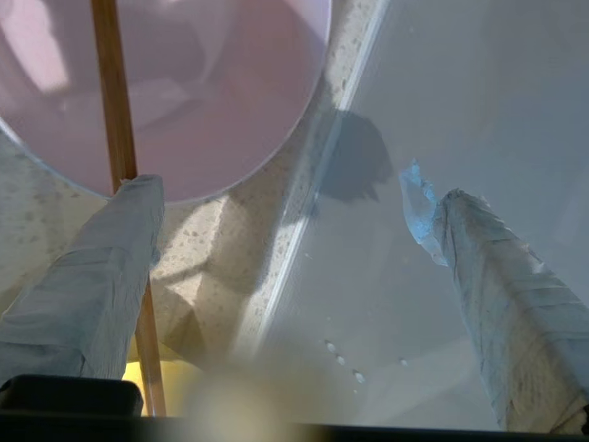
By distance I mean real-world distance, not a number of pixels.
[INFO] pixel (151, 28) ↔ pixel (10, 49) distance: 2.1 inches.
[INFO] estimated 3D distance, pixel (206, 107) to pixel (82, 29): 2.2 inches.
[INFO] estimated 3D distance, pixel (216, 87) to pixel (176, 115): 0.9 inches.
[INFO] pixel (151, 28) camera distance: 6.2 inches.
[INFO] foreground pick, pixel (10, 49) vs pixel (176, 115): Pixel (10, 49).
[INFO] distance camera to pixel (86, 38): 5.6 inches.
